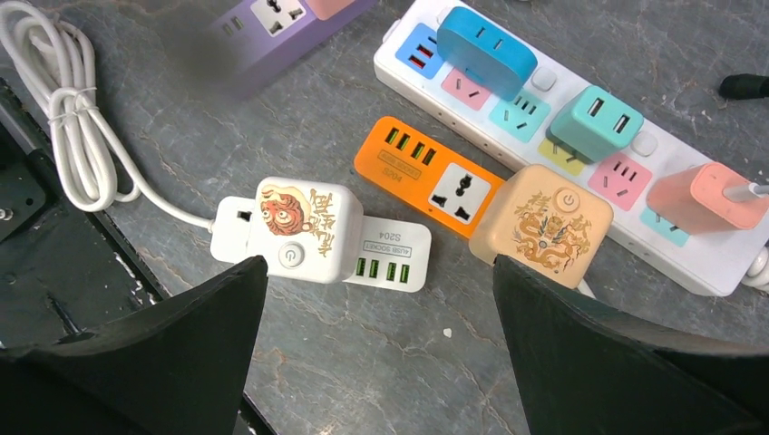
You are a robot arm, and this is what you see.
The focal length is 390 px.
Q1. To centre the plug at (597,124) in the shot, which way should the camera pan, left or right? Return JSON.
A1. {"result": "right"}

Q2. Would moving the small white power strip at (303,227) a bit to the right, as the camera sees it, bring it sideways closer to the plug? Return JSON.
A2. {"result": "yes"}

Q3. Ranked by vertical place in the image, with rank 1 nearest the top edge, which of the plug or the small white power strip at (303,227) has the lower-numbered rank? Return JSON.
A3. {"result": "the plug"}

